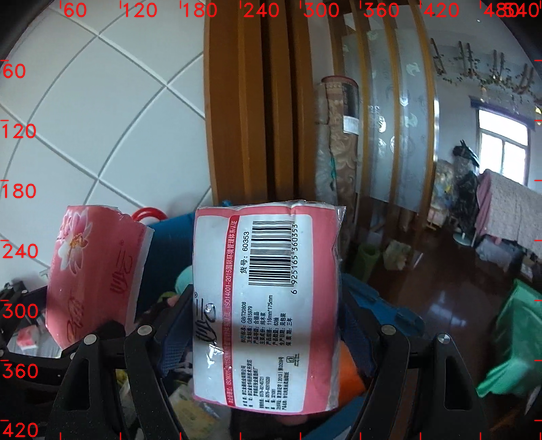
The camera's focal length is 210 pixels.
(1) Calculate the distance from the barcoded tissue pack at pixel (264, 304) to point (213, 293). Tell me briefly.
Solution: Straight line: 1.0 in.
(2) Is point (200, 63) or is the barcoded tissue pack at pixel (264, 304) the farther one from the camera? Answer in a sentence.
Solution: It would be point (200, 63).
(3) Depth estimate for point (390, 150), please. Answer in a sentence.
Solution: I'd say 34.8 in.
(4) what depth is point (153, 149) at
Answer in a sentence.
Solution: Its depth is about 23.7 in.
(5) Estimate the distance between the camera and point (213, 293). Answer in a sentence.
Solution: The depth is 3.6 in.
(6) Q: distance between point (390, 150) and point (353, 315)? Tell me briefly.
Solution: Close to 43.2 in.
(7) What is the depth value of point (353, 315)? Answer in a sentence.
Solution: That's 3.2 in.
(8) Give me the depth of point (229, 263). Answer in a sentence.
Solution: That's 3.7 in.
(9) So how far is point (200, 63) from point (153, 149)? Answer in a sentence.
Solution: They're about 14.6 in apart.
